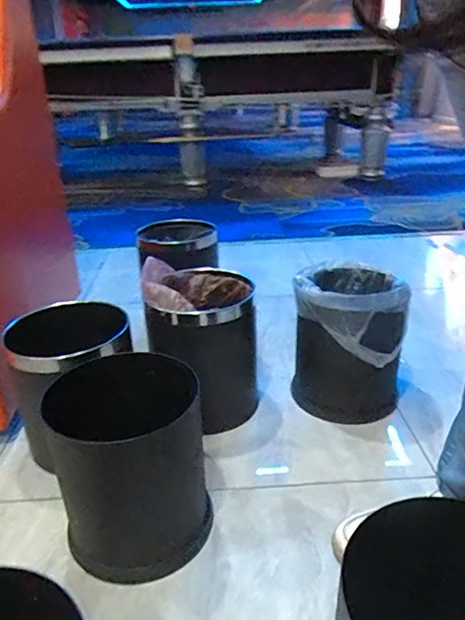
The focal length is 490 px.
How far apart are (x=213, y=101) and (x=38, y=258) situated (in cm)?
161.2

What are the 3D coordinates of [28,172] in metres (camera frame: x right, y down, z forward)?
(-0.499, -0.336, 1.189)

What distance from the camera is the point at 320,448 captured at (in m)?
0.92

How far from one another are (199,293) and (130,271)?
2.863 ft

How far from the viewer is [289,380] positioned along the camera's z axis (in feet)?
3.57

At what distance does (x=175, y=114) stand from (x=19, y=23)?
1743 millimetres

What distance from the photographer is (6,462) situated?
886 mm

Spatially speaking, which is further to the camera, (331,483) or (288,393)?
(288,393)

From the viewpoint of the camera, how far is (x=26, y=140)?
1147 mm

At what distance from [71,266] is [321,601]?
1.22 meters

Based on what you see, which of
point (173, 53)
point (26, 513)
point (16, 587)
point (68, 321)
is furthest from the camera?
point (173, 53)

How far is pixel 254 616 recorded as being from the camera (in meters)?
0.63

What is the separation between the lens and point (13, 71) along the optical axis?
3.416ft

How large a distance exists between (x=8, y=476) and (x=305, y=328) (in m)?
0.64

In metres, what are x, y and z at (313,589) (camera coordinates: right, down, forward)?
(0.110, 0.381, 0.654)

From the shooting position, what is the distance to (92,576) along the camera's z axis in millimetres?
684

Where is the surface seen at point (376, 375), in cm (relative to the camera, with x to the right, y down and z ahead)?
(29.9, 13.6, 101.2)

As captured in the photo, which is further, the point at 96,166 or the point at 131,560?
the point at 96,166

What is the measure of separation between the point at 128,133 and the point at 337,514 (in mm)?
2464

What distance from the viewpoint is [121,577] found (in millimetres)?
685

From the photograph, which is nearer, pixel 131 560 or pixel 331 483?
pixel 131 560

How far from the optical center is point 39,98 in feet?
3.94

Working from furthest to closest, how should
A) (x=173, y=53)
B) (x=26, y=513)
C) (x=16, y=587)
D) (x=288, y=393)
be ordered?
1. (x=173, y=53)
2. (x=288, y=393)
3. (x=26, y=513)
4. (x=16, y=587)
